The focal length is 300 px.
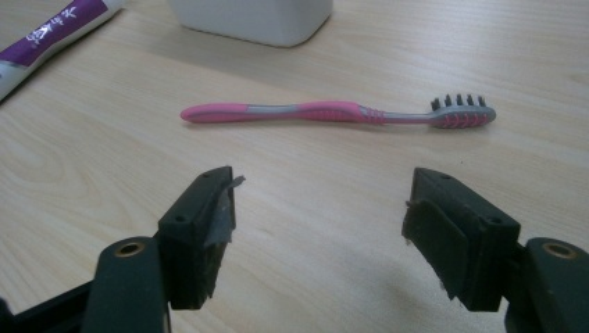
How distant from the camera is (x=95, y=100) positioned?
242 millimetres

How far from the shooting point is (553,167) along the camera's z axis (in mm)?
144

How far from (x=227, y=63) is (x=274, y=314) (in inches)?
7.41

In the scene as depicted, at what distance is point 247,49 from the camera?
245 mm

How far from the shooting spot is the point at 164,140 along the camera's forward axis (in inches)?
7.93

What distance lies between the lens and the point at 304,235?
146 millimetres

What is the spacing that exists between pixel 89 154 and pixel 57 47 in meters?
0.160

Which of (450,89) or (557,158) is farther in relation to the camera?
(450,89)

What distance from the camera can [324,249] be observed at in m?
0.140

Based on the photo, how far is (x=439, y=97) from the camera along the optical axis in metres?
0.181

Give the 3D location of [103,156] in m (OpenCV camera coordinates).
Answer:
(-0.129, -0.007, 0.203)

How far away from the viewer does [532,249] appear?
0.206 ft

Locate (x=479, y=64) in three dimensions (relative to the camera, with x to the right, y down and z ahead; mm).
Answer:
(119, -65, 192)

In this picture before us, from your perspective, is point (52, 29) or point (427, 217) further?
point (52, 29)

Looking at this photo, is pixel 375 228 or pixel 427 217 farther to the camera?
pixel 375 228

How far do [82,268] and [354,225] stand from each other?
143mm

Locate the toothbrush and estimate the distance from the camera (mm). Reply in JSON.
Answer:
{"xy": [334, 111], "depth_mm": 178}

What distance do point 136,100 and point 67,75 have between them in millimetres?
99
